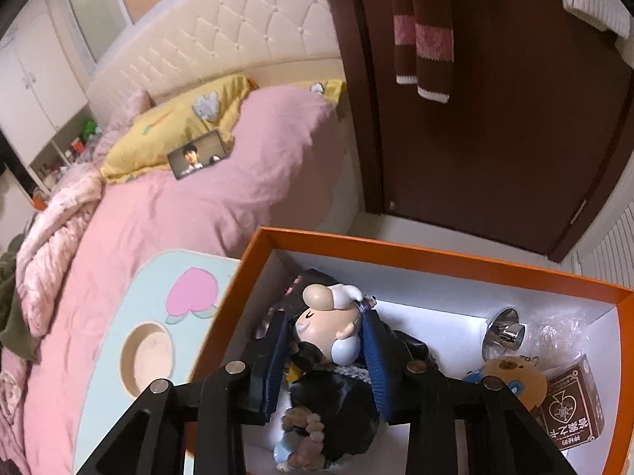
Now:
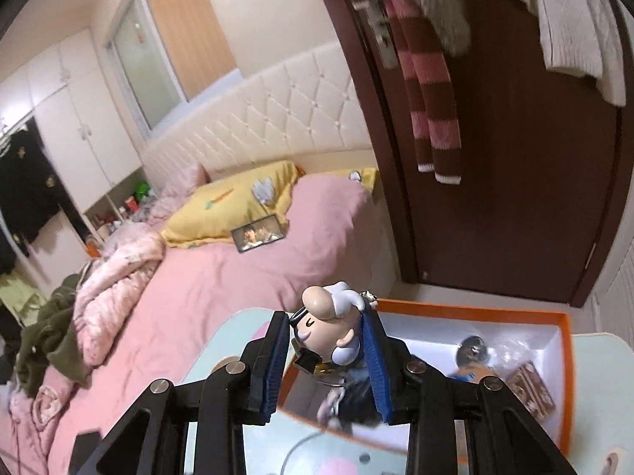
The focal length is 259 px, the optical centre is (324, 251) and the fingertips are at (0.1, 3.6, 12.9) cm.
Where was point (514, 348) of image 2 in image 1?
[565, 334]
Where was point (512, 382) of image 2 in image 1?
[558, 387]
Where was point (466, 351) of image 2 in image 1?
[499, 334]
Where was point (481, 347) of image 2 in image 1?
[519, 328]
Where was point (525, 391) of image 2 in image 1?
[578, 402]
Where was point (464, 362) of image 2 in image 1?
[496, 351]
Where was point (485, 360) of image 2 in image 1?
[523, 349]
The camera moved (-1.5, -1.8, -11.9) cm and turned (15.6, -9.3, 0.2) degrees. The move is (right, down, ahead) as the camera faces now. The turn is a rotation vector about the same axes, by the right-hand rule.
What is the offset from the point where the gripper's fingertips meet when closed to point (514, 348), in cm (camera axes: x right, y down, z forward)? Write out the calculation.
In image 1: (565, 334)
Lens distortion: too large to triangulate
Estimated depth ≈ 18.7 cm
Right of the camera ≈ 18.2 cm
Down from the camera ≈ 9.4 cm
From the fingertips = (right, down, depth) − fingertips = (18.2, 9.4, 18.7) − (0.1, 3.6, 12.9) = (18.1, 5.8, 5.8) cm
If I closed now, would that point be between the fingertips? no
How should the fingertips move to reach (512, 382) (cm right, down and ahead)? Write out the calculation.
In image 1: (558, 387)
Lens distortion: too large to triangulate
Estimated depth ≈ 15.9 cm
Right of the camera ≈ 16.3 cm
Down from the camera ≈ 11.4 cm
From the fingertips = (right, down, depth) − fingertips = (16.3, 11.4, 15.9) − (0.1, 3.6, 12.9) = (16.2, 7.8, 3.0) cm
If I closed now, would that point be between the fingertips? no
